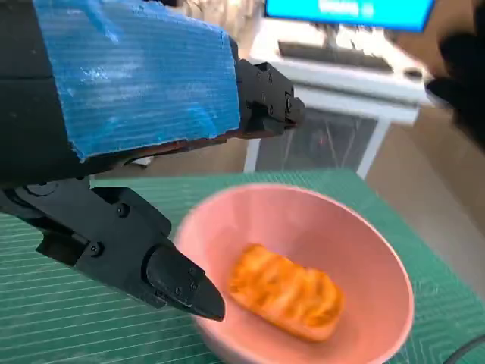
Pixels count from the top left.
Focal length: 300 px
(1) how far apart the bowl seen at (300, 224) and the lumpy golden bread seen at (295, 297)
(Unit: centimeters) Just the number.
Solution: 10.6
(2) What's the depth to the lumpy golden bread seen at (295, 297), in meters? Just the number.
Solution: 0.264
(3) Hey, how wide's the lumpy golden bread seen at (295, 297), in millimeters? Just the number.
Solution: 58
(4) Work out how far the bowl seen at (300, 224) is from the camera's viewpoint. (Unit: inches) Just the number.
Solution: 13.9
